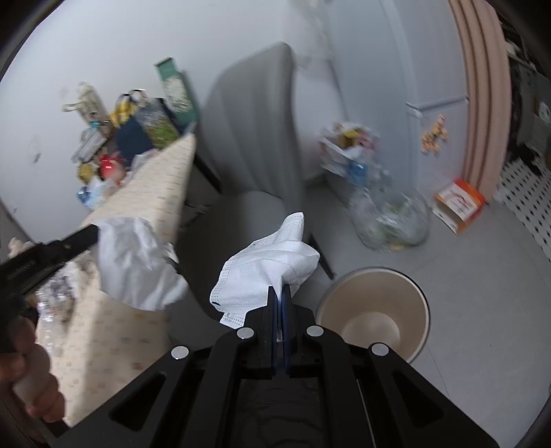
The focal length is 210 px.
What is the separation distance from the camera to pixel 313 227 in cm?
112.2

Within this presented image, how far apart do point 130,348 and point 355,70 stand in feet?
3.58

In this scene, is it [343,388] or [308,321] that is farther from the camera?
[308,321]

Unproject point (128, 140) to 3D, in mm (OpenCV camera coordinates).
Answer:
(-528, -346, 567)

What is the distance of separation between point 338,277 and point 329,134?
704 mm

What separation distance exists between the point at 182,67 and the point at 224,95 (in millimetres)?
429

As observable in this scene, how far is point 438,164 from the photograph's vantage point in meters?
0.70

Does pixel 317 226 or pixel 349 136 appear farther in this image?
pixel 317 226

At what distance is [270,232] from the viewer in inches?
23.35

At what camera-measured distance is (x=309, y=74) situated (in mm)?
830

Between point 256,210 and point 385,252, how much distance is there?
61.2 centimetres

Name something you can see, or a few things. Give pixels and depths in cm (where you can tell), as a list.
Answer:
- bin (375, 310): 54.8 cm
- white face mask (271, 261): 13.1 cm
- orange box (460, 203)

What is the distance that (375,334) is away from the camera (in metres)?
0.51

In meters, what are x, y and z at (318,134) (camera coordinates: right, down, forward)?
(0.237, -0.565, 1.071)

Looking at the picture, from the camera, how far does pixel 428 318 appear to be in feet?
1.01

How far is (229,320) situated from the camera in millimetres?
145

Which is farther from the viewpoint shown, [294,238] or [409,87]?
[409,87]

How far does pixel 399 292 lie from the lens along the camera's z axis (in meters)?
0.43
